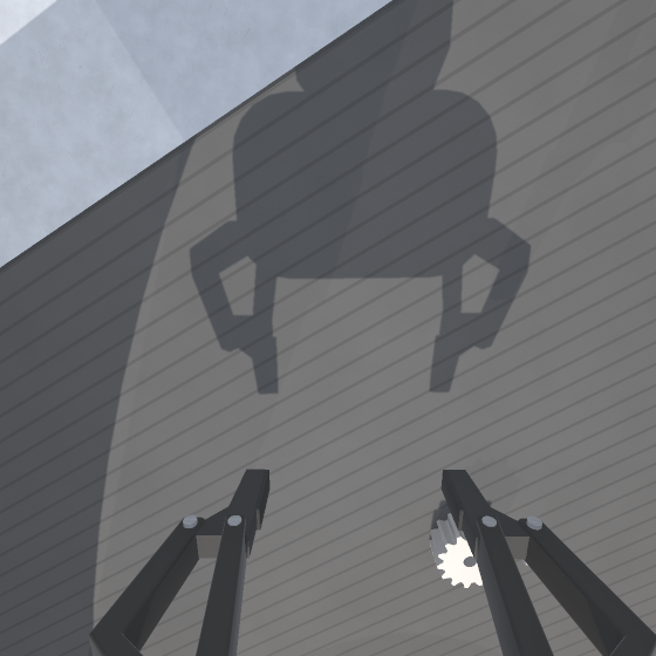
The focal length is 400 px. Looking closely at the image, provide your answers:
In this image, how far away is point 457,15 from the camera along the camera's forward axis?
0.499ft

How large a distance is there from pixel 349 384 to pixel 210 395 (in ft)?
0.22

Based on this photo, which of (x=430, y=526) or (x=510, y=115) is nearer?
(x=510, y=115)

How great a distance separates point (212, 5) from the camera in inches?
34.25

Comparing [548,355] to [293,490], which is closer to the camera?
[548,355]

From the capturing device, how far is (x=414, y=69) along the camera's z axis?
15.7cm

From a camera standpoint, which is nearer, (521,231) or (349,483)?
(521,231)

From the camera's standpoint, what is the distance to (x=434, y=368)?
191 millimetres

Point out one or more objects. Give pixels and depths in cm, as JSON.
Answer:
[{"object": "gear", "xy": [453, 554], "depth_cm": 20.0}]

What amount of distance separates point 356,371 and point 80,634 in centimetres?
23.1

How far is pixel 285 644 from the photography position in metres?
0.24

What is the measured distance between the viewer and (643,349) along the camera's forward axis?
7.42 inches

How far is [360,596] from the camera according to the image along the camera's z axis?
22.9cm

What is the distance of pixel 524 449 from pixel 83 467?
0.23 metres

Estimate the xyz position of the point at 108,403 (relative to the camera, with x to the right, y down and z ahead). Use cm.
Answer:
(-10.8, 3.7, 19.6)

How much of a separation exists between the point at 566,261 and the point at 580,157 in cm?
4.3

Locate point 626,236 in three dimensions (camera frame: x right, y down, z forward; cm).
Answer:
(13.0, -4.0, 17.4)

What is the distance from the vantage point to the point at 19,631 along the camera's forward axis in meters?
0.24
